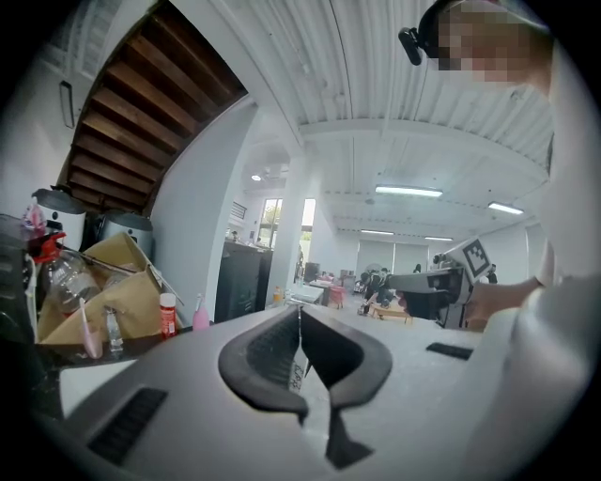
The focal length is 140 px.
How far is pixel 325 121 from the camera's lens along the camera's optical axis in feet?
4.784

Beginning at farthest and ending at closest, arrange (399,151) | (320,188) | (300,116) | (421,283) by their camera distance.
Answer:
1. (320,188)
2. (399,151)
3. (300,116)
4. (421,283)

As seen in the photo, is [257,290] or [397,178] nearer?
[257,290]

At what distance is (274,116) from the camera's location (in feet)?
3.994

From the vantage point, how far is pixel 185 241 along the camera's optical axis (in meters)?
1.033

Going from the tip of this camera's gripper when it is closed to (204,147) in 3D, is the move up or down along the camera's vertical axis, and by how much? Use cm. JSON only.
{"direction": "up", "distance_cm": 107.8}

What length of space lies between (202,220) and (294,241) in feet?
3.315

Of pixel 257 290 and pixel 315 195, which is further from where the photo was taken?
pixel 315 195

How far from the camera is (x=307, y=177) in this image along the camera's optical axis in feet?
6.350

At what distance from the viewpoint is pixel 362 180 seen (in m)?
2.608

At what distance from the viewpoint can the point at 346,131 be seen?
1.366m

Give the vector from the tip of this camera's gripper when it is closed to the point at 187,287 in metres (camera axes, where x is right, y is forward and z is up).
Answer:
(-0.923, 0.827, -0.347)

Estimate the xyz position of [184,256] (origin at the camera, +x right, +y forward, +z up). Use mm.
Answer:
(-986, 1006, -164)

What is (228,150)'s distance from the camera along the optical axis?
105.5 cm

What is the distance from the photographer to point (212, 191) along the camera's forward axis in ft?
3.310

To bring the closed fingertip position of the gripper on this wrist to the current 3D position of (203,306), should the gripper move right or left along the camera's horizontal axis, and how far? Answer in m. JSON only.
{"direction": "left", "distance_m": 0.467}

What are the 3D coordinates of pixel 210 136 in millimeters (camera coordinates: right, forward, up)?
(-1039, 1276, 1182)

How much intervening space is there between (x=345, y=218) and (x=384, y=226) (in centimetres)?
134.6

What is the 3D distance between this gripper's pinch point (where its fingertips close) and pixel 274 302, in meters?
1.269

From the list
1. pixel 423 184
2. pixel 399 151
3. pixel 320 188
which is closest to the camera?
pixel 399 151

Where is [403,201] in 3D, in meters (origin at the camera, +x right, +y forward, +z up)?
(2.470, 2.887, 0.871)

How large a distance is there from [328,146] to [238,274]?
211.4cm

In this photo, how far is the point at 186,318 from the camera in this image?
0.899m

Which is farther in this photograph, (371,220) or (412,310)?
(371,220)

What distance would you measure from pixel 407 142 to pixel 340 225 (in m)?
3.298

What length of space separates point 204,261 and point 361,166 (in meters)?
2.615

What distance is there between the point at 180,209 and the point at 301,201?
140.1 centimetres
